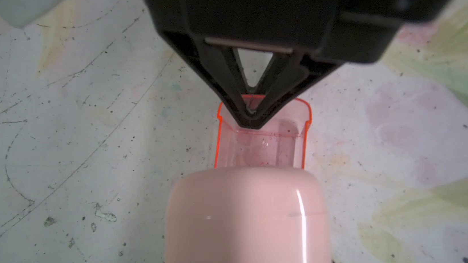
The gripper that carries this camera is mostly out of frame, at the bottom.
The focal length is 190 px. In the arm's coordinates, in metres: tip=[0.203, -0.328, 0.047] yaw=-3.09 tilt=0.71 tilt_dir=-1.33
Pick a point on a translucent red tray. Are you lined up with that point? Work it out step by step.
Translucent red tray: pixel (260, 147)
Going straight down, the gripper lands at: (255, 261)
Error right in the image ≈ -0.002 m
Error up in the image ≈ 0.063 m
Image right, in the arm's axes = (cos(yaw), sin(yaw)) = (cos(-3.09), sin(-3.09)) = (-0.999, -0.052)
Image up, in the arm's axes = (-sin(yaw), cos(yaw)) = (0.052, -0.999)
Move = error right × image right + error up × image up = -0.002 × (-0.999, -0.052) + 0.063 × (0.052, -0.999) = (0.005, -0.063) m
New position = tip + move = (0.203, -0.328) + (0.005, -0.063) = (0.208, -0.391) m
Length of the move = √(0.005² + (-0.063)²) = 0.063 m
Lined up (within 0.02 m)? 0.063 ≥ 0.02, so no
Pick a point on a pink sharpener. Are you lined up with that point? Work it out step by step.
Pink sharpener: pixel (248, 248)
Going straight down, the gripper lands at: (255, 261)
Error right in the image ≈ 0.005 m (measured in the arm's xy plane; from this camera angle, the point appears left of the landing spot)
Error up in the image ≈ 0.016 m
Image right, in the arm's axes = (cos(yaw), sin(yaw)) = (cos(-3.09), sin(-3.09)) = (-0.999, -0.052)
Image up, in the arm's axes = (-sin(yaw), cos(yaw)) = (0.052, -0.999)
Move = error right × image right + error up × image up = 0.005 × (-0.999, -0.052) + 0.016 × (0.052, -0.999) = (-0.004, -0.016) m
New position = tip + move = (0.203, -0.328) + (-0.004, -0.016) = (0.199, -0.344) m
Length of the move = √((-0.004)² + (-0.016)²) = 0.016 m
Lined up (within 0.02 m)? 0.016 < 0.02, so yes
